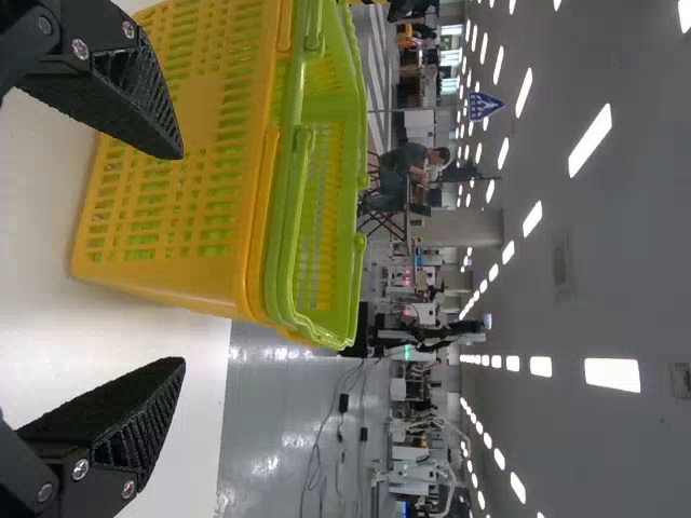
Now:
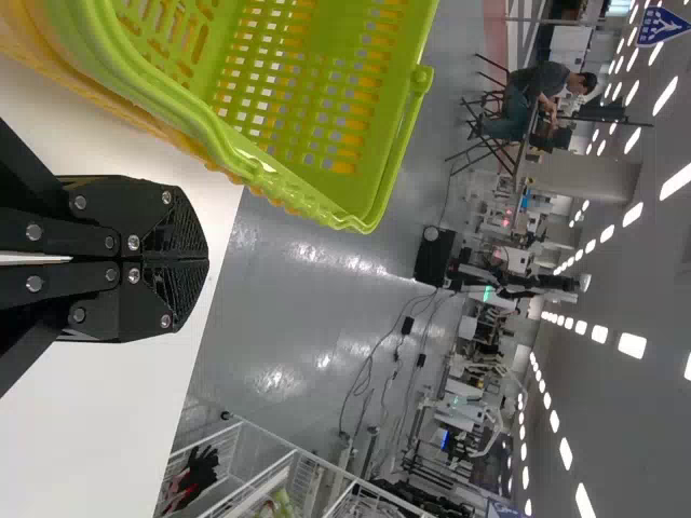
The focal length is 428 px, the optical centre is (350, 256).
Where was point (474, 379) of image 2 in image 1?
[417, 439]
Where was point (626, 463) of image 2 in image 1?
[569, 477]
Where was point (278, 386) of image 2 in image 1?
[234, 503]
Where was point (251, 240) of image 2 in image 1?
hidden
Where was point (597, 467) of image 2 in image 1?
[548, 491]
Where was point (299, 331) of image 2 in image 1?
[245, 437]
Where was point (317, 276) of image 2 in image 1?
[252, 377]
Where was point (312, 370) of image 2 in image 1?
[264, 475]
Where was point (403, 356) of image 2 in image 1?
[346, 435]
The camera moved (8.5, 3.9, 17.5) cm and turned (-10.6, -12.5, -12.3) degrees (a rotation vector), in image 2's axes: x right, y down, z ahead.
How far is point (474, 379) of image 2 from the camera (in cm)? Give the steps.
Same point in image 1: (417, 439)
Lens distortion: small
Without the rotation = (417, 439) rotated by (10.6, 12.5, 12.3) degrees = (477, 378)
Parallax in x = 477 − 474 = 3 px, too small to triangulate
Depth by eye ≈ 918.5 cm
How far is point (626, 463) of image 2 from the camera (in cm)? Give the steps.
Same point in image 1: (569, 477)
Lens distortion: small
Without the rotation = (569, 477) rotated by (10.6, 12.5, 12.3) degrees = (626, 458)
Parallax in y = 458 − 463 = -5 px, too small to triangulate
Depth by eye ≈ 478.3 cm
